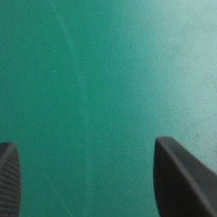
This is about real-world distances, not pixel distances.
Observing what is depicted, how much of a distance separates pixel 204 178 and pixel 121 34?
1.328 ft

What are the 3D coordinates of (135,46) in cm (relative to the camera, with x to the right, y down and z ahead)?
(3.7, -8.4, 46.6)

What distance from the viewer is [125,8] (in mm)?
497

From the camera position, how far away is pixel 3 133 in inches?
17.63

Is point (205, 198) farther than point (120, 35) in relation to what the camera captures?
No

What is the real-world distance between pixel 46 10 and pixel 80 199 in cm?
29.4

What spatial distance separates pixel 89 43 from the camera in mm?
483

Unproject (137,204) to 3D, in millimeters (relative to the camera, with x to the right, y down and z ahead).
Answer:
(30, 99, 381)

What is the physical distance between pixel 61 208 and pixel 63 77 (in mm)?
167

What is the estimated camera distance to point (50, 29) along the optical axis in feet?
1.669

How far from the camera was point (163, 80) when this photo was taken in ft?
1.430

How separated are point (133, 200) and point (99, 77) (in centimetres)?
16.0

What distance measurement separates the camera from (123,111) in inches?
16.86

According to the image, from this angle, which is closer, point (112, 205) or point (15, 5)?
point (112, 205)

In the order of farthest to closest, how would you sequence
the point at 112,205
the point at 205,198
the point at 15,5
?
the point at 15,5 > the point at 112,205 > the point at 205,198

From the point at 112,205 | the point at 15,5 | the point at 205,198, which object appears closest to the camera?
the point at 205,198

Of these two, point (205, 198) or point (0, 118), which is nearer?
point (205, 198)

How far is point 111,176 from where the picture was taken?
1.306ft

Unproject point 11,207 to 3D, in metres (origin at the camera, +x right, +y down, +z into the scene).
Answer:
(-0.030, 0.030, 0.108)

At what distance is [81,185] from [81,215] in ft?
0.101

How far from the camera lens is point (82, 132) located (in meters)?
0.427

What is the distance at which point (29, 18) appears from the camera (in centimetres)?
52.8

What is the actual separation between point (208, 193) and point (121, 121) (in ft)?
1.111
